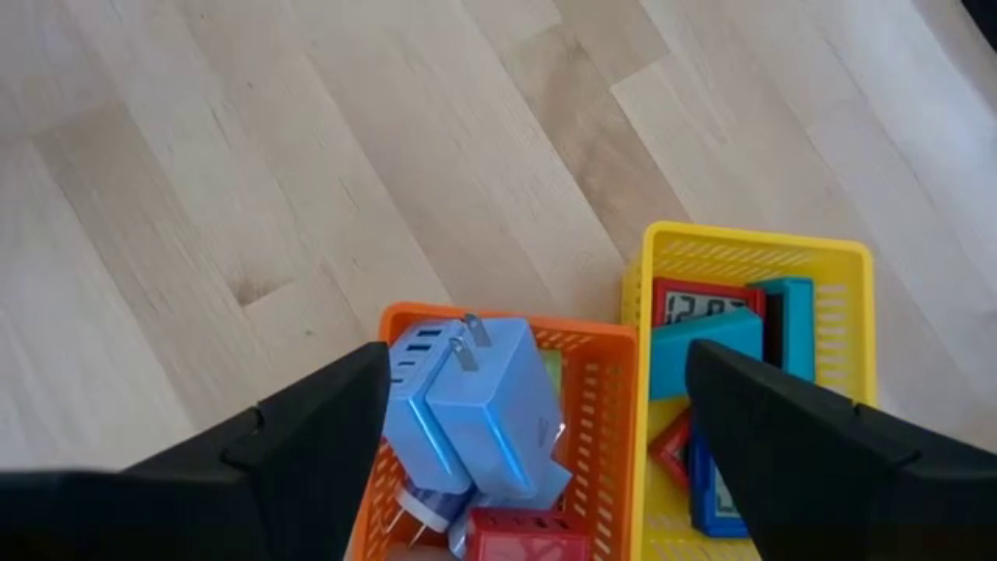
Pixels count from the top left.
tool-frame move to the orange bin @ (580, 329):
right 2.5 centimetres, down 4.1 centimetres and forward 10.0 centimetres
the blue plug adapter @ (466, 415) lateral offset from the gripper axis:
left 2.1 centimetres
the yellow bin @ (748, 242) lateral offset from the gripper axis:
right 10.5 centimetres
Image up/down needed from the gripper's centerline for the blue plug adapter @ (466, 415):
down
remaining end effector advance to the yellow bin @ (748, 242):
12.7 centimetres
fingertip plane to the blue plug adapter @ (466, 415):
5.3 centimetres
